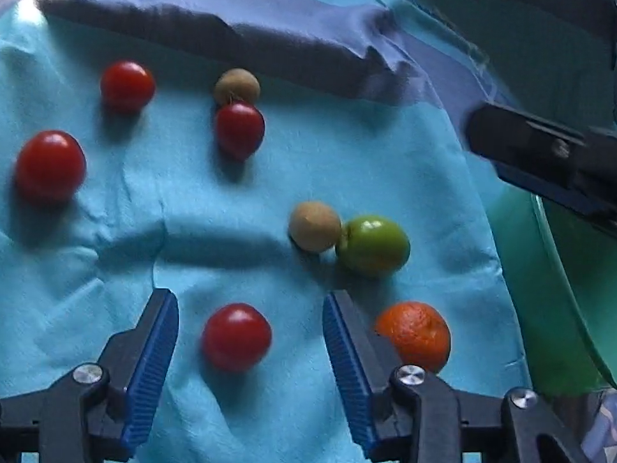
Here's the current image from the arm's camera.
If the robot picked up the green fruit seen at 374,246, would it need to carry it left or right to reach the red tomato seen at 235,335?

left

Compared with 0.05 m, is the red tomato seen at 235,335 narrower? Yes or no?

yes

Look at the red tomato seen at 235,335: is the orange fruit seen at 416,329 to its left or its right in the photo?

right

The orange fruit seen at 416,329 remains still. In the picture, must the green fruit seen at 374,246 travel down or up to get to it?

down

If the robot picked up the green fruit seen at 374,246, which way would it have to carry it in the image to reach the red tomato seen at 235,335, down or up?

down

